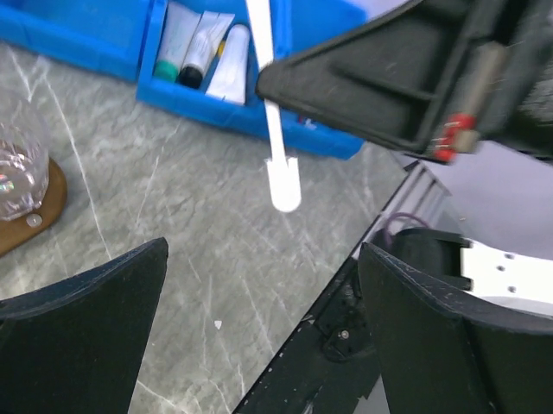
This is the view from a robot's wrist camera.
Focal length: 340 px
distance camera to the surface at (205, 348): 354 mm
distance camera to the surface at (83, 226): 345 mm
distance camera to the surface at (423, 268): 348 mm
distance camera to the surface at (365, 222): 524 mm
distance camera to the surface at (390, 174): 593 mm
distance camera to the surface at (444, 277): 340 mm
